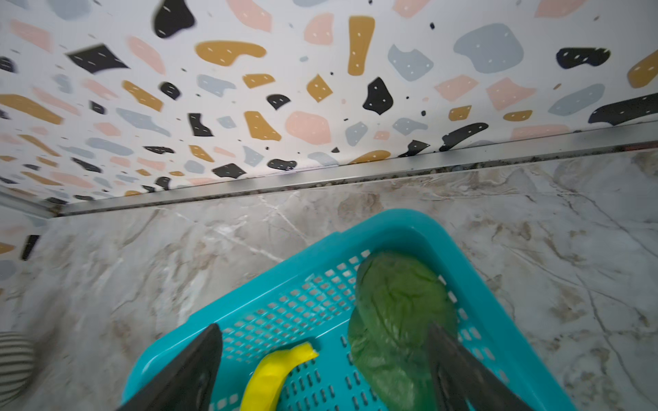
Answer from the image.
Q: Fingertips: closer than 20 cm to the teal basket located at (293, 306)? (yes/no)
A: Yes
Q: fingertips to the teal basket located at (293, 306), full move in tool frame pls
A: 2.4 cm left, 7.4 cm down, 7.7 cm forward
